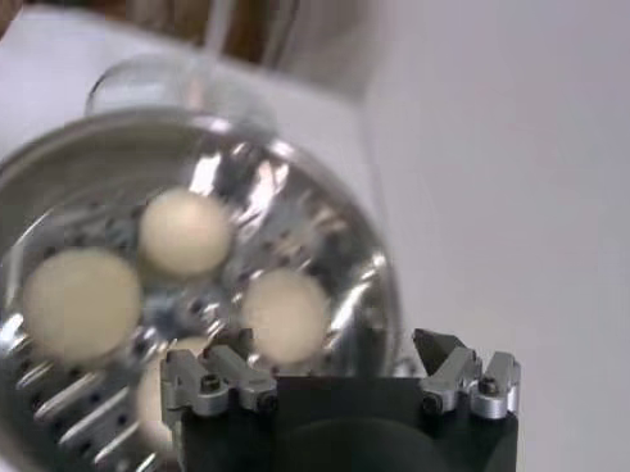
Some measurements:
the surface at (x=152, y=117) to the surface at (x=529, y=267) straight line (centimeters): 39.2
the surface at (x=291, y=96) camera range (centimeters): 74.0
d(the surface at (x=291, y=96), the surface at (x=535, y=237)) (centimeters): 47.1
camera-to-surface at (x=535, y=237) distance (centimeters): 43.9
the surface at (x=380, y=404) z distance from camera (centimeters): 15.2
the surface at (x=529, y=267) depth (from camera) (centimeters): 44.0
